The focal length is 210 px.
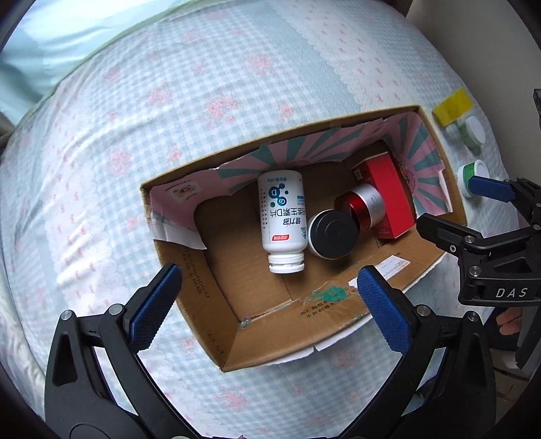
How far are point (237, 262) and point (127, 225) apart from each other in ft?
0.545

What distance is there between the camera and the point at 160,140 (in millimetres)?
261

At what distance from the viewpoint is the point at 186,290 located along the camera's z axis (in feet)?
0.538

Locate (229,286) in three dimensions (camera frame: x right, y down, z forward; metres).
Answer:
(-0.052, 0.098, 0.247)

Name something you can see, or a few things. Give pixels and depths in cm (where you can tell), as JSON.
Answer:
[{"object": "black-lidded jar", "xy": [333, 233], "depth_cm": 22.4}, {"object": "white pill bottle", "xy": [282, 216], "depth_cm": 22.1}, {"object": "yellow tape roll", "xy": [452, 106]}, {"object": "red carton", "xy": [388, 196], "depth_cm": 23.3}, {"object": "open cardboard box", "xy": [237, 334], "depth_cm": 19.9}]

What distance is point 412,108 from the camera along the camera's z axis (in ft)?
0.633

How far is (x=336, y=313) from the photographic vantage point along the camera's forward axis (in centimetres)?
17.2

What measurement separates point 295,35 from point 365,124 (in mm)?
283

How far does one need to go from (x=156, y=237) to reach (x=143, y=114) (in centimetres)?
23.6

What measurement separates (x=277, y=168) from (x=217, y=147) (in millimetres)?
94

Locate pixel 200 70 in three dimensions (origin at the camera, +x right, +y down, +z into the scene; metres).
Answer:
(-0.118, -0.232, 0.279)

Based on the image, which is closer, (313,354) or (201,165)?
(201,165)

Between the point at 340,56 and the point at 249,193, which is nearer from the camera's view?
the point at 249,193

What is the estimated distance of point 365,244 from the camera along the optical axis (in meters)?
0.266

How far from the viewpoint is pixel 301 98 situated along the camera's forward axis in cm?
28.4

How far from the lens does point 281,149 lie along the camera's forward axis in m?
0.191

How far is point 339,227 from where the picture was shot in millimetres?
224

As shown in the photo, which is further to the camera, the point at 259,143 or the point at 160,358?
the point at 160,358
